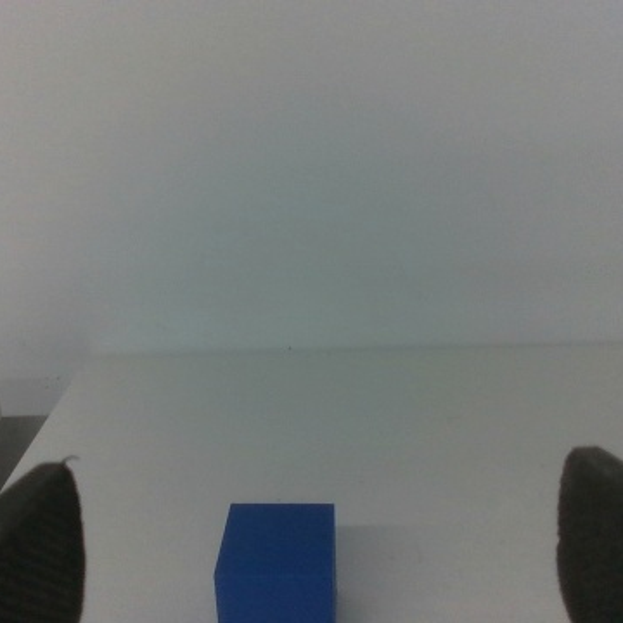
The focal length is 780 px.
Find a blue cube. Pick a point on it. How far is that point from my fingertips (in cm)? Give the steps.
Where the fingertips would meet: pixel (327, 503), depth: about 11.9 cm
Blue cube: pixel (277, 559), depth: about 34.6 cm
Forward = object depth - fingertip depth = 34.6 - 11.9 = 22.7 cm
Right of the fingertips: about -1.5 cm
Down from the fingertips: about 7.9 cm
Distance = sqrt(forward^2 + right^2 + down^2) = sqrt(22.7^2 + (-1.5)^2 + 7.9^2) = 24.1 cm
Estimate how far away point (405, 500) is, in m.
0.462
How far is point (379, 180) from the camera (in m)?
0.605
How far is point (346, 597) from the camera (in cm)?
39.2
